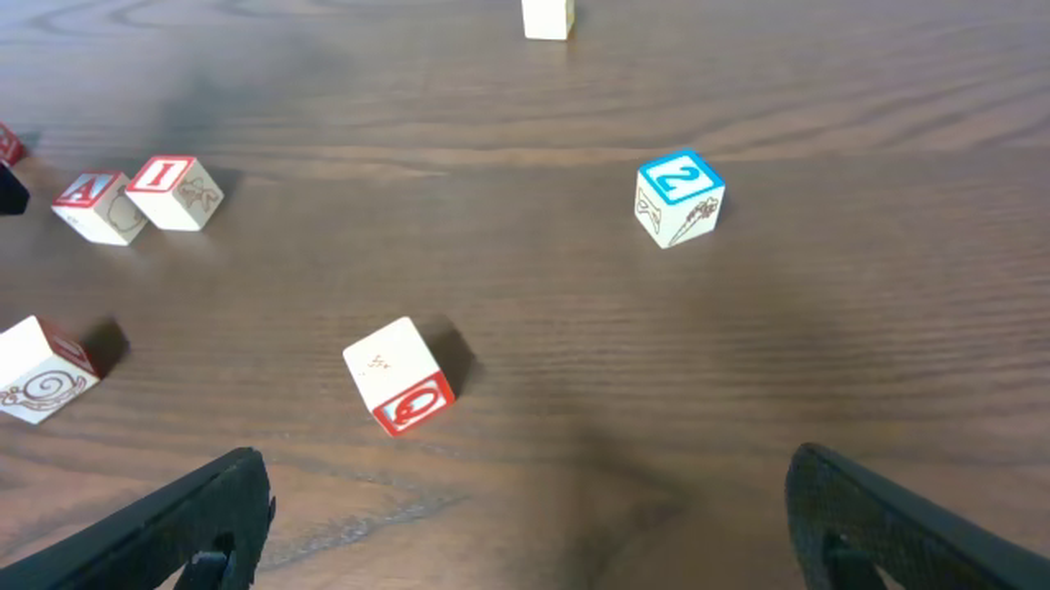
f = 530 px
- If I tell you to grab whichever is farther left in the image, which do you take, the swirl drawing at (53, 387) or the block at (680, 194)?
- The swirl drawing
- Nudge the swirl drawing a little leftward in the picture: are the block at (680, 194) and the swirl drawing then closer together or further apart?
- Further apart
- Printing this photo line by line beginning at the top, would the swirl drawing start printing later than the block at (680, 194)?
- Yes
